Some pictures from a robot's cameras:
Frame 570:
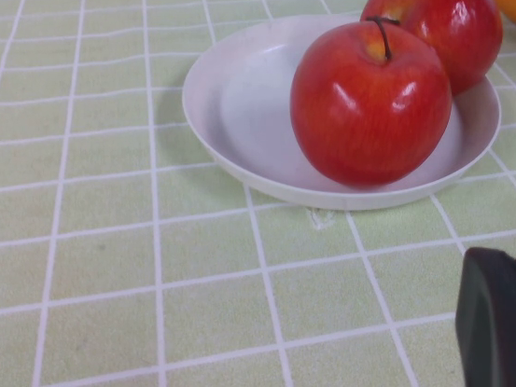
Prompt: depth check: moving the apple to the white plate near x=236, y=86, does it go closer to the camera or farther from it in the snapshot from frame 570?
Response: Farther.

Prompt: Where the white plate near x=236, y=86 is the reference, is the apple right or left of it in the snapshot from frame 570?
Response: Right.

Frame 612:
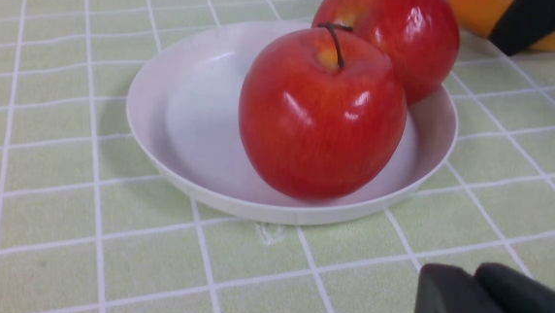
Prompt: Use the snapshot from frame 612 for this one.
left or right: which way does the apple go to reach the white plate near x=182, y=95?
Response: Left.

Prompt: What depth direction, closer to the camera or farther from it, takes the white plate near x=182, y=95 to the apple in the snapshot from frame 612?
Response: Closer.

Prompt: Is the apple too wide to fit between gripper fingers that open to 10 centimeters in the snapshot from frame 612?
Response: No.

